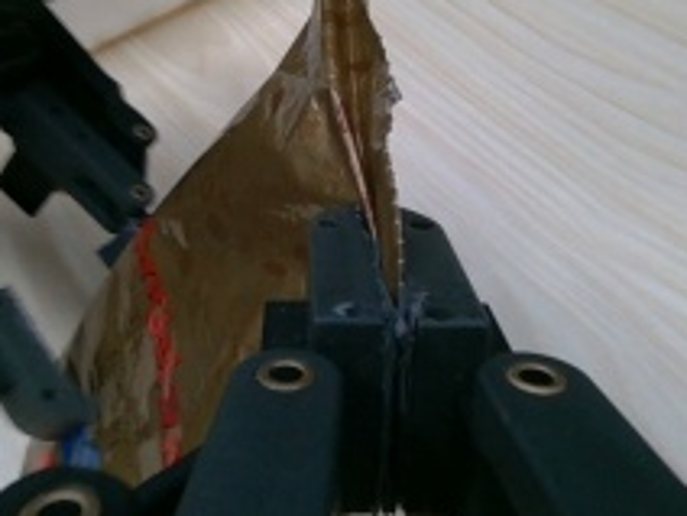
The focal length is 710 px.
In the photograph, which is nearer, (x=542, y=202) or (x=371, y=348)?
(x=371, y=348)

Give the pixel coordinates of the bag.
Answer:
[260,209]

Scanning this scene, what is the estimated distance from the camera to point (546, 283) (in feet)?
0.811

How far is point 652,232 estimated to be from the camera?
10.02 inches

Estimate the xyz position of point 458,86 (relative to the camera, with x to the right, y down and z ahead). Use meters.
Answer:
(0.050, -0.075, 0.308)

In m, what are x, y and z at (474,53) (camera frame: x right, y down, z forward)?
(0.059, -0.093, 0.319)

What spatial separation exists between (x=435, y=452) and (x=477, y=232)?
0.622 feet

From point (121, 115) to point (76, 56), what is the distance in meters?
0.023

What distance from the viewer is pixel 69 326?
10.16 inches

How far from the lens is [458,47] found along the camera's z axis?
32.2 cm

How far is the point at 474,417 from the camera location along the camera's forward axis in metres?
0.072

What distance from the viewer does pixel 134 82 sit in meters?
0.335

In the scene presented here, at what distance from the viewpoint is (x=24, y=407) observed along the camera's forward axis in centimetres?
16.8

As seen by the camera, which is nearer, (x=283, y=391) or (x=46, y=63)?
(x=283, y=391)

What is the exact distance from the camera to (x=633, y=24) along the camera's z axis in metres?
0.318

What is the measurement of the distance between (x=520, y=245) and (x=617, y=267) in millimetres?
33

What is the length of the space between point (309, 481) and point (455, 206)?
22.1 cm

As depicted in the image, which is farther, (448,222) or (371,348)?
(448,222)
